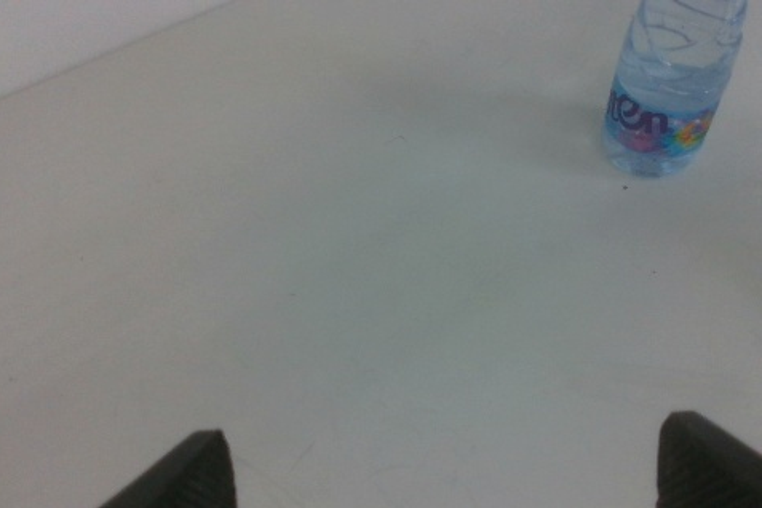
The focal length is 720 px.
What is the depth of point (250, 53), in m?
0.566
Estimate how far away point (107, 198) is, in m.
0.478
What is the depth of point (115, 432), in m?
0.378
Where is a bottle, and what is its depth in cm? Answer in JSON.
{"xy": [673, 87], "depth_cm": 40.9}
